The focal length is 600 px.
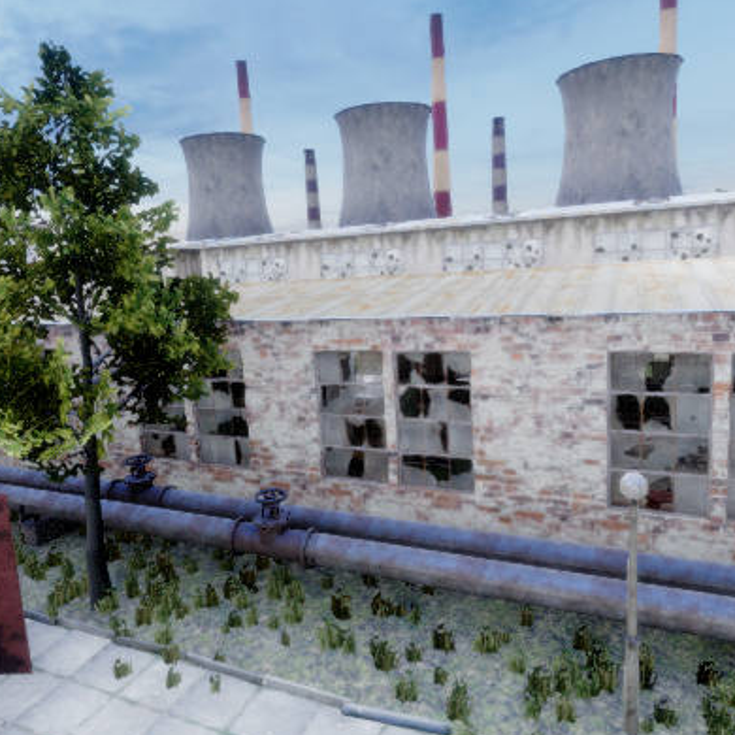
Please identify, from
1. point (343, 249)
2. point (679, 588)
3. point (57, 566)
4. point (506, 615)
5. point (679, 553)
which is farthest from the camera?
point (343, 249)

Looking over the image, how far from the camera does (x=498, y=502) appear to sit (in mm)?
13006

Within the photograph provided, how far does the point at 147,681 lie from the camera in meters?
9.32

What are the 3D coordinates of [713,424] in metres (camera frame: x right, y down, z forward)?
(6.16, 1.02, 11.20)

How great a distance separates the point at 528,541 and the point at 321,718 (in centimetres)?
447

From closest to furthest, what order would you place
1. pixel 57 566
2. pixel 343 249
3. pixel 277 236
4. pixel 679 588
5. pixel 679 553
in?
pixel 679 588, pixel 679 553, pixel 57 566, pixel 343 249, pixel 277 236

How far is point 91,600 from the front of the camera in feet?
37.0

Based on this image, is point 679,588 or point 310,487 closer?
point 679,588

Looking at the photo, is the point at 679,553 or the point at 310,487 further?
the point at 310,487

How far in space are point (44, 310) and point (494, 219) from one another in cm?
2721

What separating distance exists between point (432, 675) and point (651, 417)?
1618cm

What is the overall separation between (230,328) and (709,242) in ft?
135

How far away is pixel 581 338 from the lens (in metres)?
11.8

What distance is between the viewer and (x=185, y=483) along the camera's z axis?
1634 centimetres

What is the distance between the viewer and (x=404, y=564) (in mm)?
10322

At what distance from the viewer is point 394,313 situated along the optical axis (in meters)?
13.3

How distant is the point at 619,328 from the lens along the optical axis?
37.7 ft

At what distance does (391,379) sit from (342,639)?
219 inches

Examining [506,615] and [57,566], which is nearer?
[506,615]

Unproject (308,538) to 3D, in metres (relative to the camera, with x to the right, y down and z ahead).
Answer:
(-1.12, 3.13, 11.11)

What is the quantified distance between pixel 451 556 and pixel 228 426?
8809 millimetres

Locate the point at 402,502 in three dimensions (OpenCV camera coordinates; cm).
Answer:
(75, 306, 1388)

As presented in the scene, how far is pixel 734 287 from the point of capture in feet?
40.4
